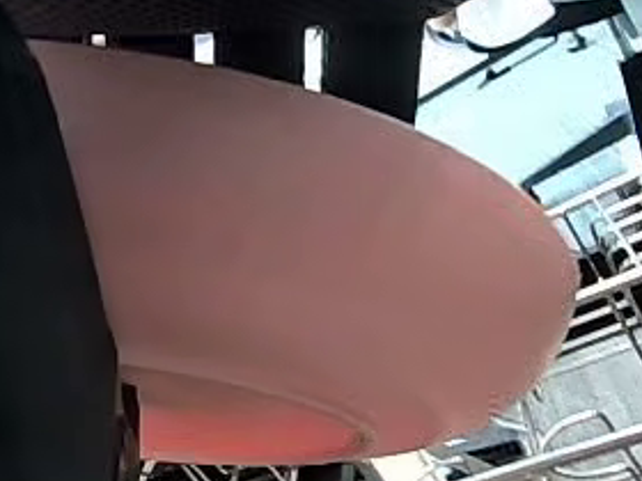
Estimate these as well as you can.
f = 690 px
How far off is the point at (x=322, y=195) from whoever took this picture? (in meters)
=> 0.084 meters
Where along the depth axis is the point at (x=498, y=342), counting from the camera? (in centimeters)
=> 10.3 centimeters
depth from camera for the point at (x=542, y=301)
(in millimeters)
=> 104 millimeters
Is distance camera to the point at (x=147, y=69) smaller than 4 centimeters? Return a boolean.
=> false
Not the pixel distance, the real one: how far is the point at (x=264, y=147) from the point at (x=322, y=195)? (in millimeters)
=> 9 millimeters
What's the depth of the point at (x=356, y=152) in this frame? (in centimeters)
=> 8.5 centimeters
